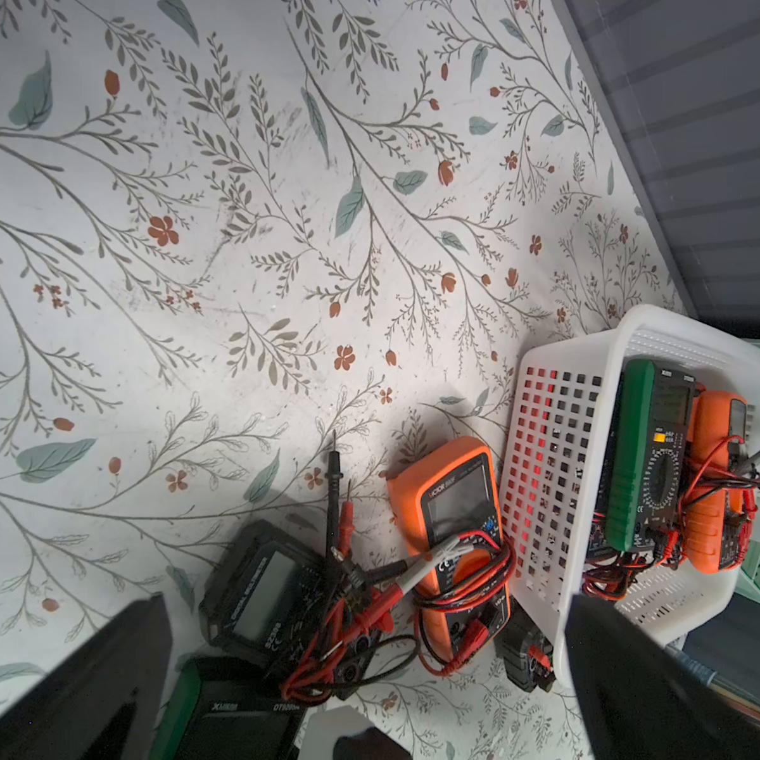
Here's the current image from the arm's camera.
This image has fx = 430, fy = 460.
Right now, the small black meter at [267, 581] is 17 centimetres from the gripper tips.
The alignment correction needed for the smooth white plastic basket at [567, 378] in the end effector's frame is 16 centimetres to the right and 6 centimetres down.
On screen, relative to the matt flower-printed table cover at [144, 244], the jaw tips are lower.
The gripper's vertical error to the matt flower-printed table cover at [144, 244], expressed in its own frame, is 5 centimetres up.
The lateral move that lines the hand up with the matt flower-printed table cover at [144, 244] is 11 centimetres to the left.
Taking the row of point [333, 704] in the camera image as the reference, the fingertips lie above it.
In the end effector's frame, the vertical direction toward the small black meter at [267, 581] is down.
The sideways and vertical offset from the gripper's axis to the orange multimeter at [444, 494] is 6 centimetres to the right and 12 centimetres down.
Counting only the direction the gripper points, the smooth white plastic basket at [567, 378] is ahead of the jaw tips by 23 centimetres.
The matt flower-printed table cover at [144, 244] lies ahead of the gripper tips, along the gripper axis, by 16 centimetres.
